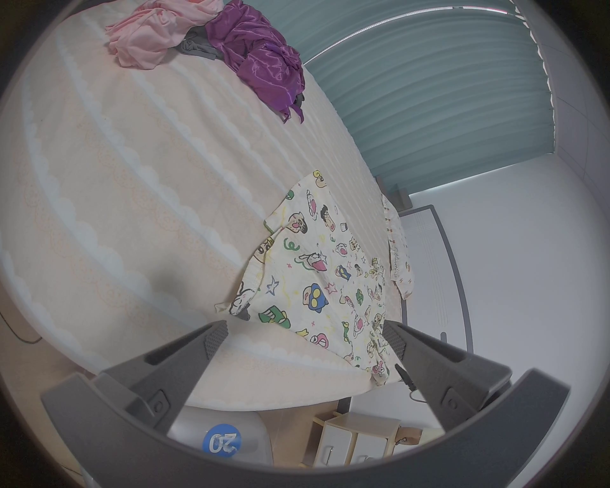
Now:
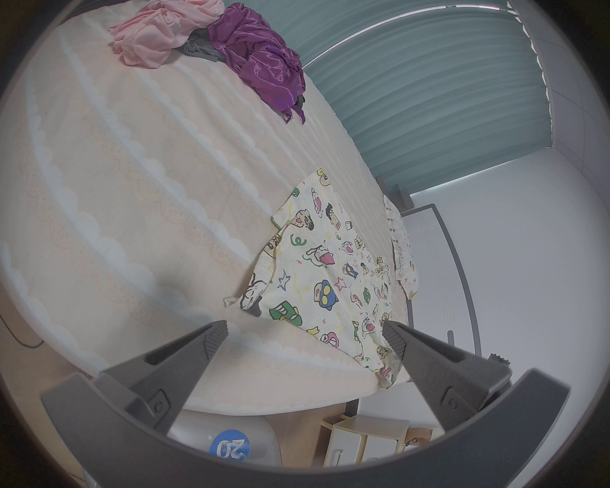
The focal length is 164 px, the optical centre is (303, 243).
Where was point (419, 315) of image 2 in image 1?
[413, 316]
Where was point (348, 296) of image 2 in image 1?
[339, 299]
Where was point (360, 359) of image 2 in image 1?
[350, 359]
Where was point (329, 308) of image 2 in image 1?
[318, 310]
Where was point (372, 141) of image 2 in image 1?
[372, 140]
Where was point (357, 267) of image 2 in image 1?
[351, 268]
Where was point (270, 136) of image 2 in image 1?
[267, 137]
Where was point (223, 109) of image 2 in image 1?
[219, 110]
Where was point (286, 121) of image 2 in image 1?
[284, 121]
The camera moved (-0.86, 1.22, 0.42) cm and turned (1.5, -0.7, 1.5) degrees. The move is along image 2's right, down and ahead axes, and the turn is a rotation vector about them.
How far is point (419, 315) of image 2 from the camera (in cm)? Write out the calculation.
In image 1: (413, 316)
Lens distortion: too large to triangulate
Depth ≈ 93.9 cm
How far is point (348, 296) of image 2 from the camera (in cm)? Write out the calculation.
In image 1: (339, 299)
Lens distortion: small
With the camera's turn undone = (339, 299) rotated by (-1.5, 0.7, -1.5) degrees = (343, 303)
Shift in y = 303 - 296 = 7 px, too small to triangulate
Depth ≈ 27.2 cm
